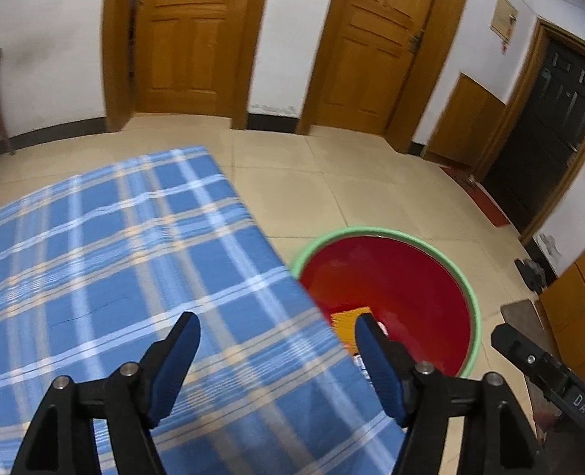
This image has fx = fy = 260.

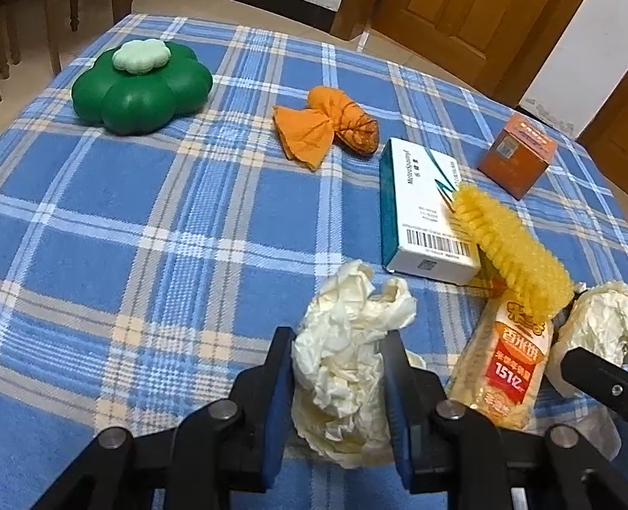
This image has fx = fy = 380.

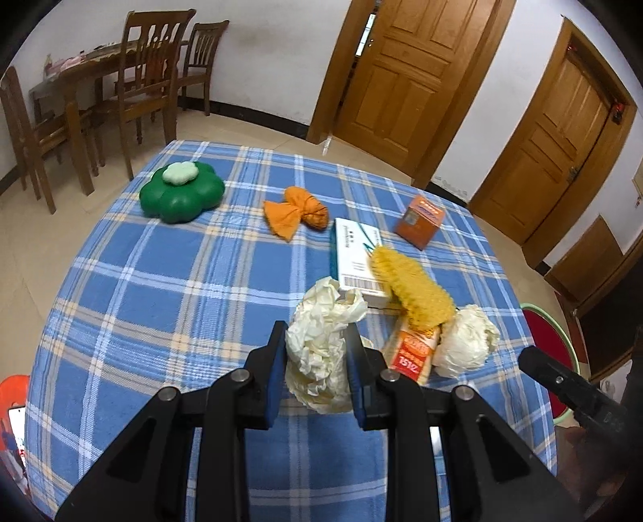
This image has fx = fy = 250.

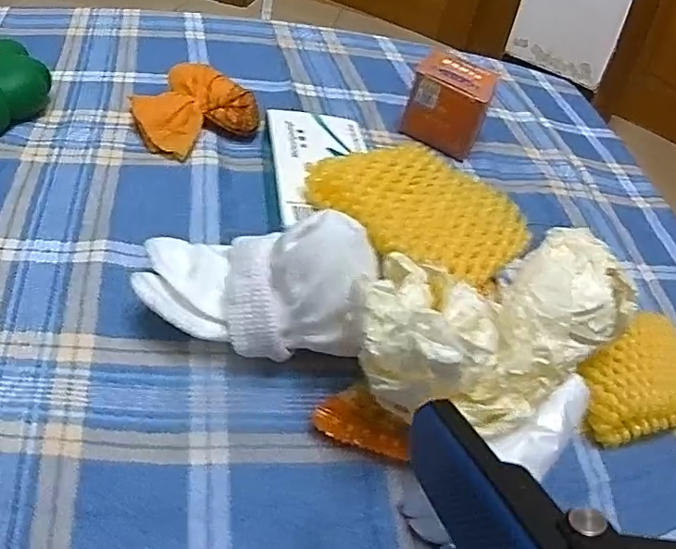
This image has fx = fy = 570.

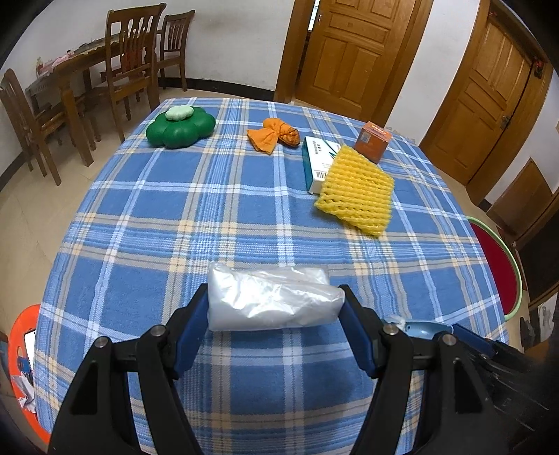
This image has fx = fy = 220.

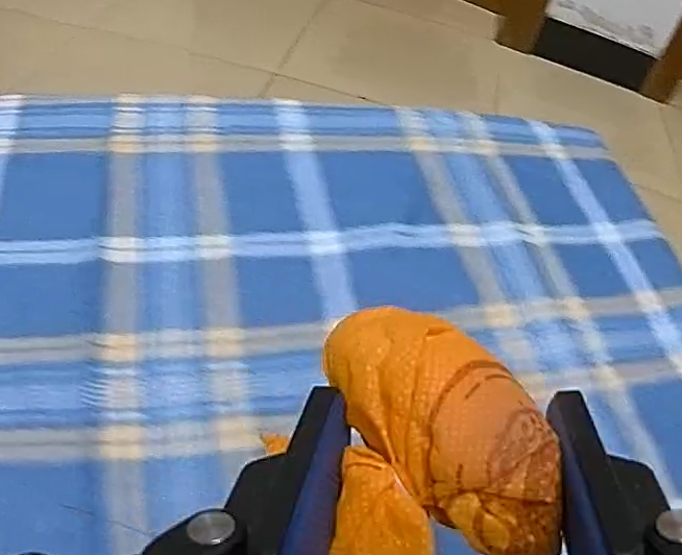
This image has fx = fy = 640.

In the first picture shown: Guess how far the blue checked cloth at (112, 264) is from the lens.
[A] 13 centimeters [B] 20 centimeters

B

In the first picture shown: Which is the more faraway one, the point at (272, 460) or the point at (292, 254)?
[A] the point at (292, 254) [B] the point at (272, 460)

A

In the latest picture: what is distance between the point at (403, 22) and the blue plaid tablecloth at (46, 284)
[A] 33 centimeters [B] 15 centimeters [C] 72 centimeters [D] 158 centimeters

D

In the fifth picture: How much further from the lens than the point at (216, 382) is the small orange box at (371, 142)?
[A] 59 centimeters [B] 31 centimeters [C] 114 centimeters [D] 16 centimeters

D

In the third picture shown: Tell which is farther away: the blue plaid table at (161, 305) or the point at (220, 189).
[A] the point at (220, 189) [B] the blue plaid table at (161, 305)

A

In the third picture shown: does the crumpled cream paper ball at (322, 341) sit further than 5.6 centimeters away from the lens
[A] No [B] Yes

B

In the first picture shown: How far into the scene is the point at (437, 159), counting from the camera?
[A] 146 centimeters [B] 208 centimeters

B

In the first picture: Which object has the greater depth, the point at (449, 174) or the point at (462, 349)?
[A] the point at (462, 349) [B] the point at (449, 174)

B

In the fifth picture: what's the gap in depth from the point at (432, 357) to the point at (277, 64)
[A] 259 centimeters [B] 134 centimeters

B

